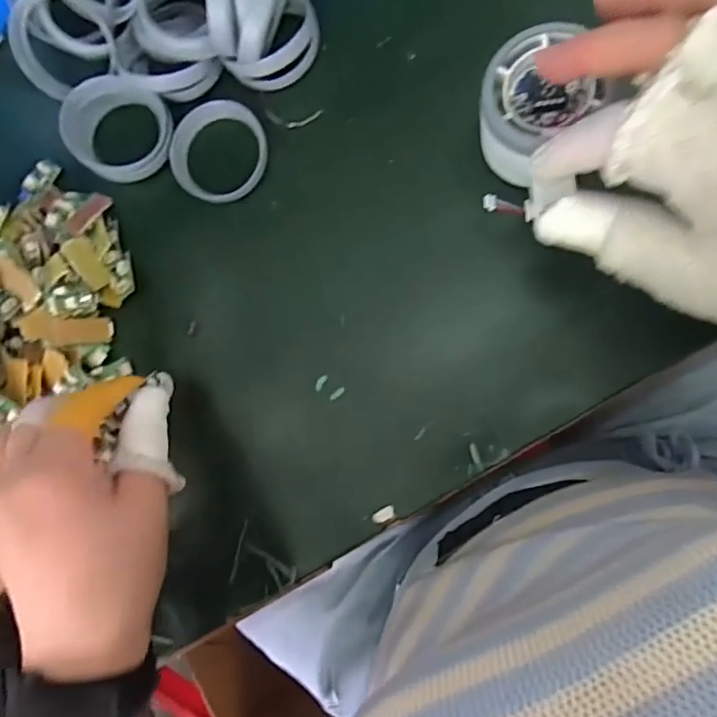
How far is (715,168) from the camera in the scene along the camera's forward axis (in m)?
0.167

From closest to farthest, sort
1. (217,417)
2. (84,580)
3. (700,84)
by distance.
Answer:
(700,84), (84,580), (217,417)

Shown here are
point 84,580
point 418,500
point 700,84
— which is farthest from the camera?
point 418,500

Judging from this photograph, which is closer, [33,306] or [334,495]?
[334,495]

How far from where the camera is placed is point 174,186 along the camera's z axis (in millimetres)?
332

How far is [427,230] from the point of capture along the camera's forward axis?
30.9 cm

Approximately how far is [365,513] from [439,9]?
0.294 m

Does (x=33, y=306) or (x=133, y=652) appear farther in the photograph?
(x=33, y=306)

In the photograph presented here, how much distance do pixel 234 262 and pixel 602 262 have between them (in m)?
0.202

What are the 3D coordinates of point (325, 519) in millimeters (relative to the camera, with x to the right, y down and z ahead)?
(-18, 89, 302)

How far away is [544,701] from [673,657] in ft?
0.131

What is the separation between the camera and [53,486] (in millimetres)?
226

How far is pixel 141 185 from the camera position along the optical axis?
1.094ft

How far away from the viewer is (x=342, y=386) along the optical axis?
307 mm

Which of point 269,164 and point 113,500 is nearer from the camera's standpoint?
point 113,500

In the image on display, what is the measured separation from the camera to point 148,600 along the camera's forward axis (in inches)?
9.50

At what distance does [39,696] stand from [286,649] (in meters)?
0.284

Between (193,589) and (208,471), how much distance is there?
68mm

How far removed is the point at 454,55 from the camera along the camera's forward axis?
1.024ft

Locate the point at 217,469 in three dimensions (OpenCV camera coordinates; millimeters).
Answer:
(-84, 67, 325)

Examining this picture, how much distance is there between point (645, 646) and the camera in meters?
0.163

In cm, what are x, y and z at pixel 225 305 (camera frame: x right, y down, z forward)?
(-7.9, -3.2, 32.3)

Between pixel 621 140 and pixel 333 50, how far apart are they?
21.6cm
